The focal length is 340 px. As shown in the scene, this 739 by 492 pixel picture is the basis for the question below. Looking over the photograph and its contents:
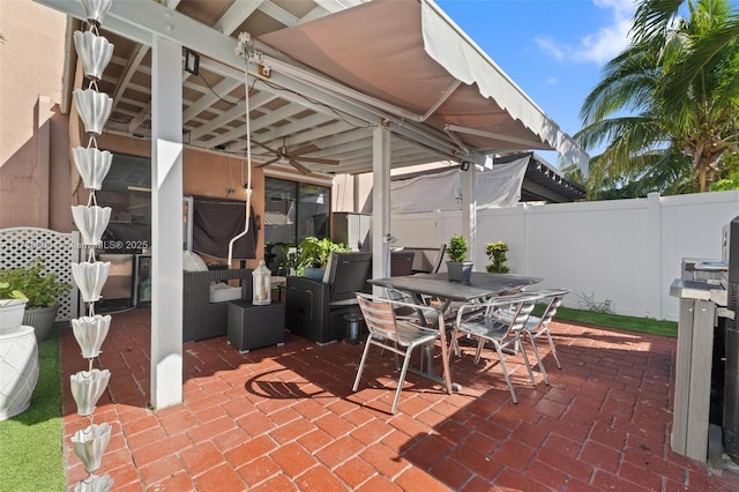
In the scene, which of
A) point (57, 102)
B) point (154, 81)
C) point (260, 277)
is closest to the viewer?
point (154, 81)

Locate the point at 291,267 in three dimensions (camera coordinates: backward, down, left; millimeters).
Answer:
(-5973, 380, 1386)

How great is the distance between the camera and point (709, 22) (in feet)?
19.5

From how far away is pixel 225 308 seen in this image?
455 cm

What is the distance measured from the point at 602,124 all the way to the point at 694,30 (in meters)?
2.62

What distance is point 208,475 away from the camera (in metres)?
1.94

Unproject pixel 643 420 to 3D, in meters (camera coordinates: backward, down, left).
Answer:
(-2.59, 1.35, -2.12)

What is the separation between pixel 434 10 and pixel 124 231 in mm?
6093

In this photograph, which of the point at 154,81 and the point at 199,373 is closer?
the point at 154,81

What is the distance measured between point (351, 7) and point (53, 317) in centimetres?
512

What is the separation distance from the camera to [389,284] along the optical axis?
362cm

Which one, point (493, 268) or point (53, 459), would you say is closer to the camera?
point (53, 459)

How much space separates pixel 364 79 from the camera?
356 centimetres

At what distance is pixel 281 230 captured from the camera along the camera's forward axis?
27.4 ft

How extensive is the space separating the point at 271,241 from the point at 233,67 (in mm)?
5316

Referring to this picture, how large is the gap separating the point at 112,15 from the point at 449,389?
394 centimetres

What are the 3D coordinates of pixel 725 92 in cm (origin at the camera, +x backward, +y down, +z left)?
(-507, -231, -538)

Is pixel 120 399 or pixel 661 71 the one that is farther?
pixel 661 71

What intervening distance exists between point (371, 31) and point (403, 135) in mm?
2372

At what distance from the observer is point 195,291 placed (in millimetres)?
4270

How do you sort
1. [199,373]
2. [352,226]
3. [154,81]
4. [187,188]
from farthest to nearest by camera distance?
[352,226], [187,188], [199,373], [154,81]

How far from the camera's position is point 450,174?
31.5 ft

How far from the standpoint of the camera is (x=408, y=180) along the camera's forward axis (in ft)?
35.2
